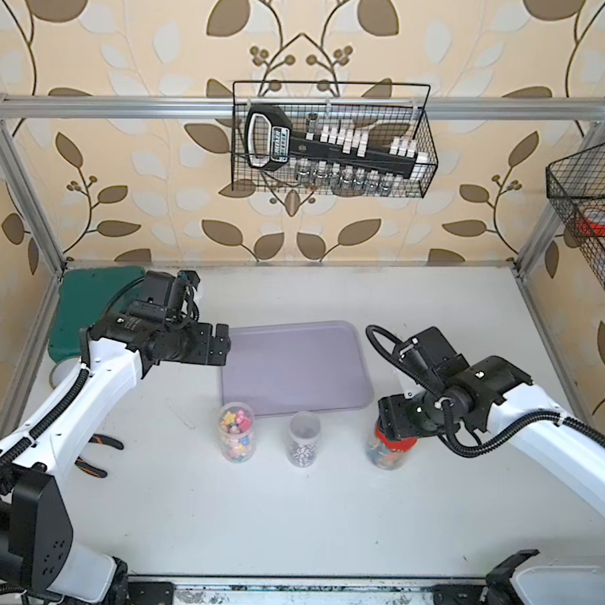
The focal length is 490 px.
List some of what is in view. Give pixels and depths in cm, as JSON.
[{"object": "clear jar dark beads", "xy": [303, 431], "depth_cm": 86.5}, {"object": "black socket set rail", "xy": [327, 157], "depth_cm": 87.3}, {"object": "clear jar colourful candies", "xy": [236, 420], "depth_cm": 86.6}]
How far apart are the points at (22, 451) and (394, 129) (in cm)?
85.1
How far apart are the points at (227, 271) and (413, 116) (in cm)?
54.5
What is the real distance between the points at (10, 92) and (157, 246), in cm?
44.4
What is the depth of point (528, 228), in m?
1.180
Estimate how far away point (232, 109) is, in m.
0.908
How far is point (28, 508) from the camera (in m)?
0.418
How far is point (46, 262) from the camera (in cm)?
123.0
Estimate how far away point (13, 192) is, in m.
1.068
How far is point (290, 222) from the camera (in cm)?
116.5
